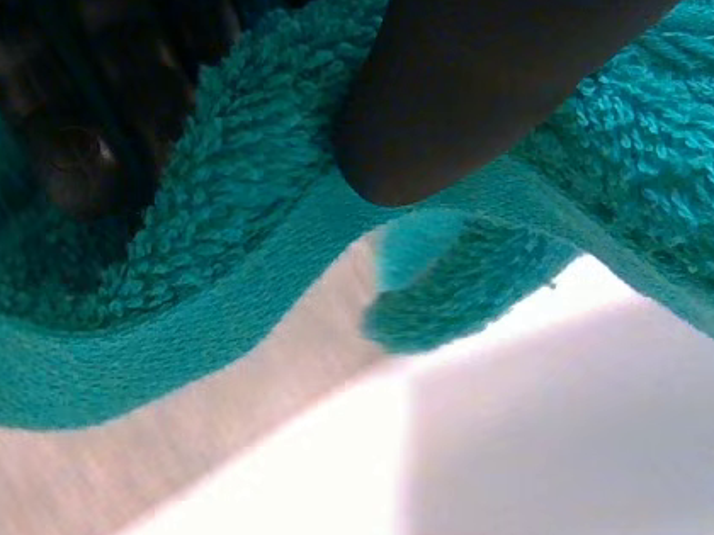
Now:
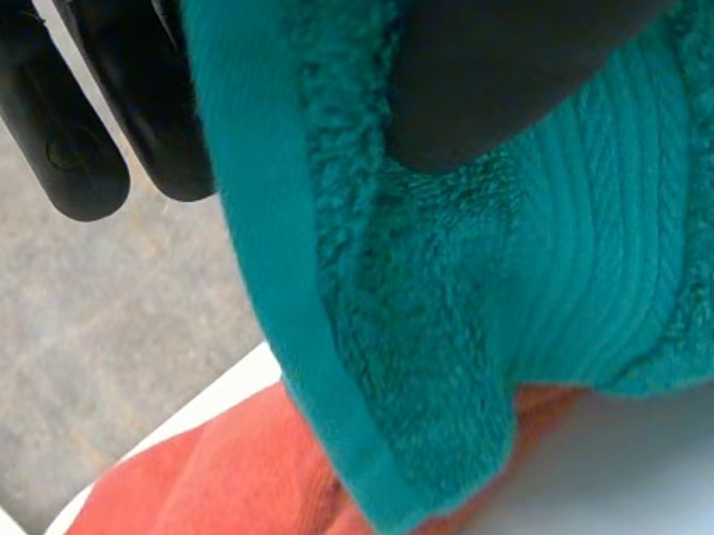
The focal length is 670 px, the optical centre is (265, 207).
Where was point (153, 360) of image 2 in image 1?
[3, 533]
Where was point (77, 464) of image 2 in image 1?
out of view
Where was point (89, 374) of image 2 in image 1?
out of view
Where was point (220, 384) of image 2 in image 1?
out of view
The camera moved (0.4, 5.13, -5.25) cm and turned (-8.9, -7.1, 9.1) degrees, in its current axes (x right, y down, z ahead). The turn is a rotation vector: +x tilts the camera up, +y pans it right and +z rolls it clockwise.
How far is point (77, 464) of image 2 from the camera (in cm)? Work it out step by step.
In image 1: out of view, so can't triangulate
Depth by eye ≈ 62.4 cm
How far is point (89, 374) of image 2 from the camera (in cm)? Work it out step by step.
In image 1: out of view, so can't triangulate
Depth by eye ≈ 61.9 cm
